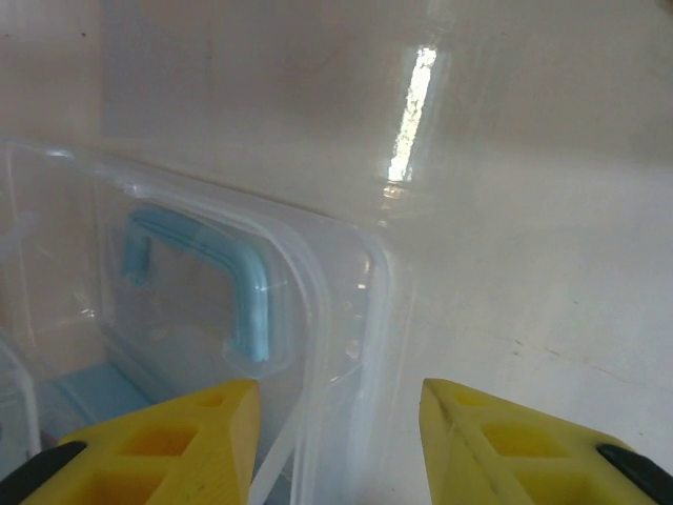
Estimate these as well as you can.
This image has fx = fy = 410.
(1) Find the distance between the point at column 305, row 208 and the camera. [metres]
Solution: 0.167 m
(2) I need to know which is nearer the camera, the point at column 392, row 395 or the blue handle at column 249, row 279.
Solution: the point at column 392, row 395
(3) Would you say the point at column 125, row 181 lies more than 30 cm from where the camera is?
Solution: no
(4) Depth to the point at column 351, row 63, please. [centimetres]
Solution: 14.2 cm
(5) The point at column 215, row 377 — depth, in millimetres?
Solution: 231 mm
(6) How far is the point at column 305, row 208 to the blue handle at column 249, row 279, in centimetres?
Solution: 4.8 cm
